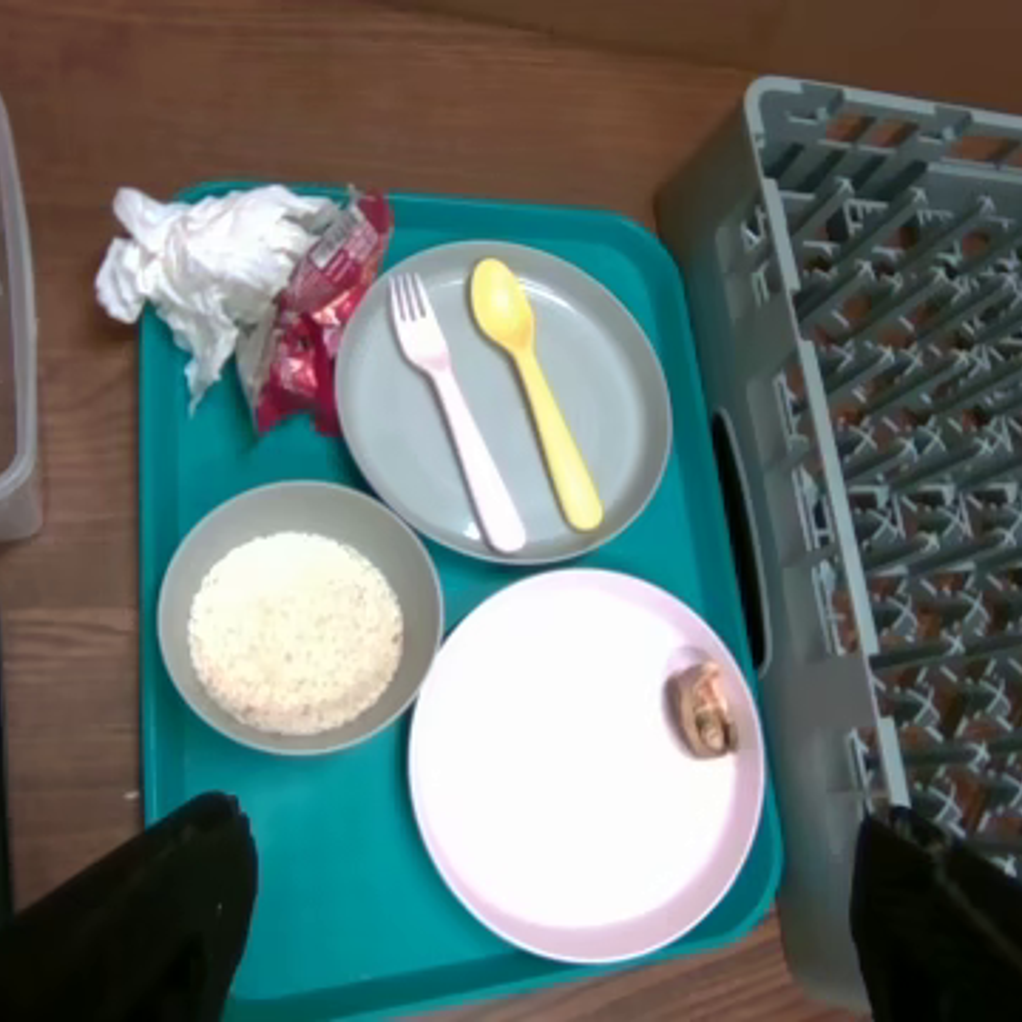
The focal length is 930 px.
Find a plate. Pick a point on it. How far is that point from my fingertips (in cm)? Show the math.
Where the fingertips would meet: pixel (547, 839), depth ≈ 9.5 cm
Plate: pixel (589, 827), depth ≈ 45.6 cm
Ahead = object depth - fingertip depth = 45.6 - 9.5 = 36.1 cm
Right of the fingertips ≈ 1.7 cm
Down from the fingertips ≈ 12.2 cm
Total distance = √(ahead² + right² + down²) = √(36.1² + 1.7² + 12.2²) = 38.1 cm
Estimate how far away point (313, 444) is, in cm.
47.0
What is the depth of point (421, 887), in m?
0.425
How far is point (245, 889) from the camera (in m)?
0.096
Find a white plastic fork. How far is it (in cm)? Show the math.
Location: (413, 310)
Edge pixels: (395, 275), (510, 551)
Span in pixels = √((510 - 395)² + (551 - 275)²) = 299 px
Actual span ≈ 16.0 cm
Depth = focal length · actual span / span in pixels = 930 · 16.0 / 299 = 49.8 cm
